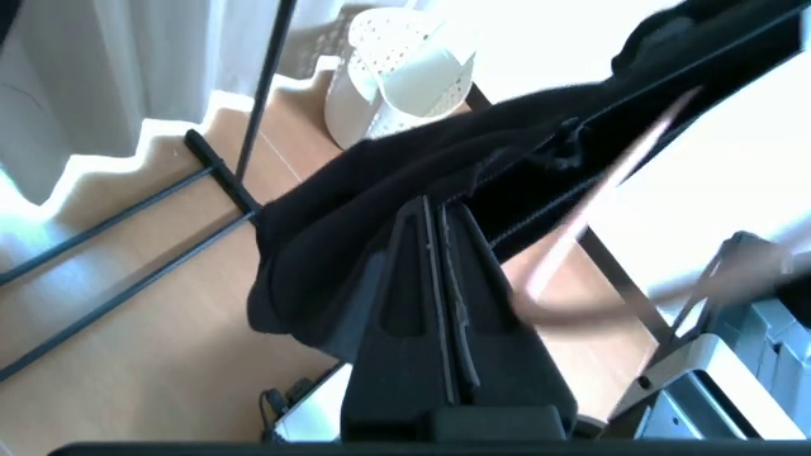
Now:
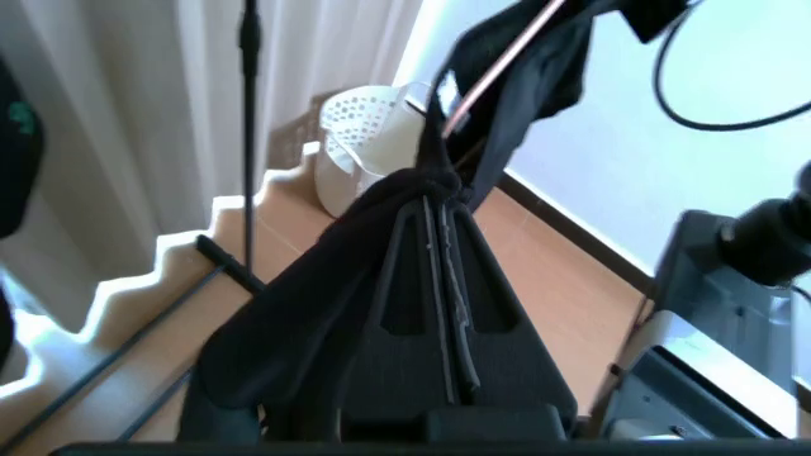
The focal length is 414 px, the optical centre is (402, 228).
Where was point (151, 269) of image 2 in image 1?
[131, 153]
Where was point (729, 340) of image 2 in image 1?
[765, 375]
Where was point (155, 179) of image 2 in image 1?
[154, 54]
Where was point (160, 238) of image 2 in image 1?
[146, 122]
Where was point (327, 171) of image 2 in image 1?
[342, 93]
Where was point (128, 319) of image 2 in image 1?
[98, 203]
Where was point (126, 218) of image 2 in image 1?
[114, 91]
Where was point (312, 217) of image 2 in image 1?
[315, 140]
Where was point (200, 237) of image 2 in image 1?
[191, 132]
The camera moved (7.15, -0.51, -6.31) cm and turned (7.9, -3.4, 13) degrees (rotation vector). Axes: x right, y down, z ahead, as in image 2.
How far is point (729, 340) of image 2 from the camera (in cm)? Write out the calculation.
Match in image 1: (765, 375)
Lens distortion: small
Without the rotation = (765, 375) rotated by (-7.9, 3.4, -13) degrees = (864, 353)
Parallax in x = 864 - 729 = 135 px
Pixels from centre = 864 - 402 = 462 px
Depth = (focal length × move right - pixels from centre × move ahead) / parallax = (414 × 7.15 - 462 × (-6.31)) / 135 = (2960.1 - (-2915.22)) / 135 = 5875.32 / 135 = 43.5 cm
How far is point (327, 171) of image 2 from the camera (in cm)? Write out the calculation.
Match in image 1: (342, 93)
Lens distortion: small
Without the rotation = (342, 93) rotated by (-7.9, 3.4, -13) degrees = (347, 168)
Parallax in x = 347 - 327 = 20 px
Pixels from centre = 347 - 402 = -55 px
Depth = (focal length × move right - pixels from centre × move ahead) / parallax = (414 × 7.15 - (-55) × (-6.31)) / 20 = (2960.1 - 347.05) / 20 = 2613.05 / 20 = 130.7 cm
